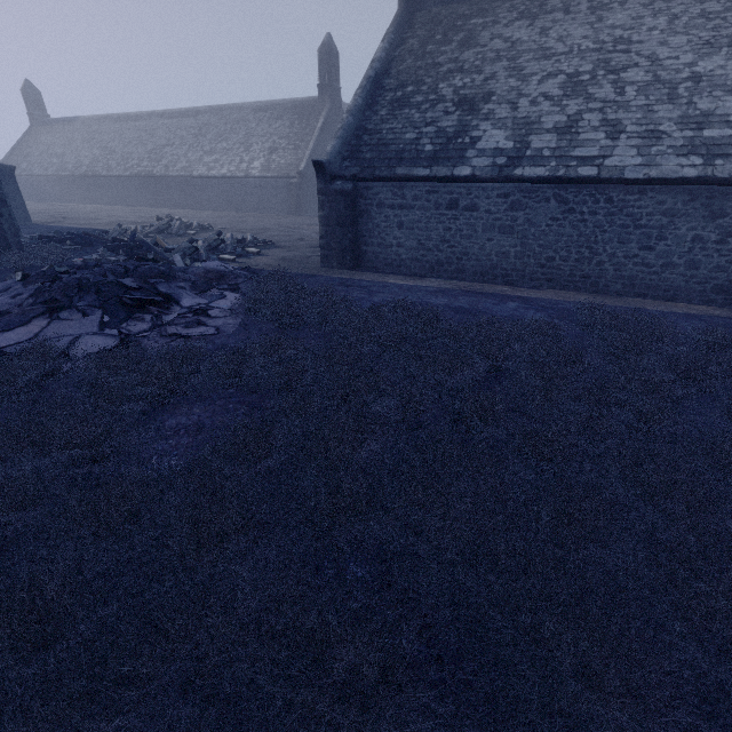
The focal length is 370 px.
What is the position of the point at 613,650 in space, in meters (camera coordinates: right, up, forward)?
(1.48, -1.70, 2.18)

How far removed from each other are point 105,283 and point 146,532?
7.25 m

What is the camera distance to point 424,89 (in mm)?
11758

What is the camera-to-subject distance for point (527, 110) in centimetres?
1027

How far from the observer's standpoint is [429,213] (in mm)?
10977

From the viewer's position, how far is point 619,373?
18.2 feet

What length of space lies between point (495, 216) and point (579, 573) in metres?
9.83

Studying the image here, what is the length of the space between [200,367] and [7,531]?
2.72 metres

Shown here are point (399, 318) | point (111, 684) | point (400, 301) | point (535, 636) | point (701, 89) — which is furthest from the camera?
point (701, 89)

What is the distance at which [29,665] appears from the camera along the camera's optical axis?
2.13 meters

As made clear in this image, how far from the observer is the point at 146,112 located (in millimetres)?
39656

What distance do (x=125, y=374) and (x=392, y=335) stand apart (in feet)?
13.7

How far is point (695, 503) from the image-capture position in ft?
10.2

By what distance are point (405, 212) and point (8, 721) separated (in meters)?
11.8

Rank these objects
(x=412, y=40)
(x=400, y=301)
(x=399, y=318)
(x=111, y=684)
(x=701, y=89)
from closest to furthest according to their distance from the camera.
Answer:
(x=111, y=684) < (x=399, y=318) < (x=400, y=301) < (x=701, y=89) < (x=412, y=40)

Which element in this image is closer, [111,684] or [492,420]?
[111,684]

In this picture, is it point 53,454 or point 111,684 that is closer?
point 111,684

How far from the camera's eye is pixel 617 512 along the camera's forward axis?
3.02 metres

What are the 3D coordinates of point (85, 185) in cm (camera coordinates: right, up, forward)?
(-2999, 1924, 3909)

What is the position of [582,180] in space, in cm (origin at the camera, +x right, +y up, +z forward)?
(536, 459, 905)

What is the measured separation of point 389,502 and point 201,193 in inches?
1493

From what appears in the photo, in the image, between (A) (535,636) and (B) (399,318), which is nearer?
(A) (535,636)

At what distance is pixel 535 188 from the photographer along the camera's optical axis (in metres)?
9.65
